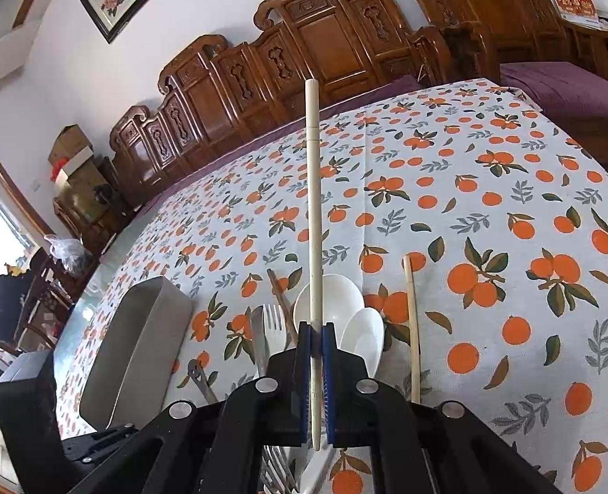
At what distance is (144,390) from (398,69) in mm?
1304

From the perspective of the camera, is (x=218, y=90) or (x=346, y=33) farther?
(x=218, y=90)

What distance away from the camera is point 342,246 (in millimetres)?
274

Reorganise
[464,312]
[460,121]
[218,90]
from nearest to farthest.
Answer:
1. [464,312]
2. [460,121]
3. [218,90]

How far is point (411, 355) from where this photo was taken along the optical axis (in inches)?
6.48

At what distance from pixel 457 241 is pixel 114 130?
221.8 cm

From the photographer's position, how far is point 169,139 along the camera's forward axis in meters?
1.498

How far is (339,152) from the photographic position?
439 millimetres

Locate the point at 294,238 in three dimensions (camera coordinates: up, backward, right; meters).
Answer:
(0.010, -0.322, -0.011)

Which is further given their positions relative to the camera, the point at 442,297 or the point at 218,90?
the point at 218,90

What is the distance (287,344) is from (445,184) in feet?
0.747

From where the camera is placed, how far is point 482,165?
0.254 metres

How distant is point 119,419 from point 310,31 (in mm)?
1405

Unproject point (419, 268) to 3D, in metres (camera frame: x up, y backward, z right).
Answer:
(-0.017, -0.209, 0.094)

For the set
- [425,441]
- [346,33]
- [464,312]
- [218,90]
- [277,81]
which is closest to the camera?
[425,441]

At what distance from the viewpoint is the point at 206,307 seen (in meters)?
0.315

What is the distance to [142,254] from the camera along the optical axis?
60.9 centimetres

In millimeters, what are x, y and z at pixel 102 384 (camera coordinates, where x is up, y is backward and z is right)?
(-178, -262, -276)

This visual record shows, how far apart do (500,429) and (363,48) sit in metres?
1.301

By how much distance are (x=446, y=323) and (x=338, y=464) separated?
0.120 metres

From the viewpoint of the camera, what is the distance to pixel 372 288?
0.220 m

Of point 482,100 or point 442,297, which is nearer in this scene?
point 442,297

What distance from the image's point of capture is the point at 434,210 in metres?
0.245
